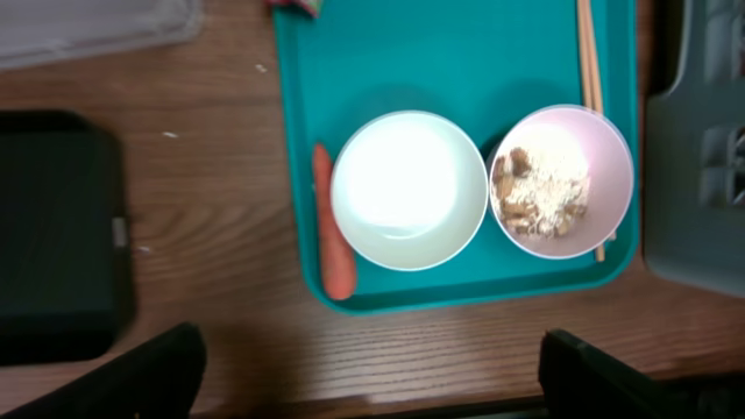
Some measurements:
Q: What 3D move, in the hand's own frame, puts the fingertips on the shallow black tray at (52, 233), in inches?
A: Left: 10.5 in, then down: 3.2 in, then forward: 7.8 in.
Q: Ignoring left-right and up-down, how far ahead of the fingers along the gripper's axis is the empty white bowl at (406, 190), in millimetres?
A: 230 mm.
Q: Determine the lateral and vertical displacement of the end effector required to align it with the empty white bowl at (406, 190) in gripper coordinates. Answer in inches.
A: Right: 1.1 in, then down: 2.2 in.
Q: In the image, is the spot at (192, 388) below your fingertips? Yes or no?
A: Yes.
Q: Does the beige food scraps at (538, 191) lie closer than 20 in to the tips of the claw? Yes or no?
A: Yes.
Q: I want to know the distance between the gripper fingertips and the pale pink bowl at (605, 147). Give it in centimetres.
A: 29.7 cm.
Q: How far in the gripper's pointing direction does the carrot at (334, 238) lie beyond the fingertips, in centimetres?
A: 19.5 cm.
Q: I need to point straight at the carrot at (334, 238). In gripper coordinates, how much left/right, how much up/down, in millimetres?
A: Left: 31 mm, then down: 82 mm.
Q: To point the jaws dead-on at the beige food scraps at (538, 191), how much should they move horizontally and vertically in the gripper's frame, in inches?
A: Right: 5.4 in, then down: 2.0 in.
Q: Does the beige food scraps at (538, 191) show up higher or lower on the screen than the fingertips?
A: Higher.
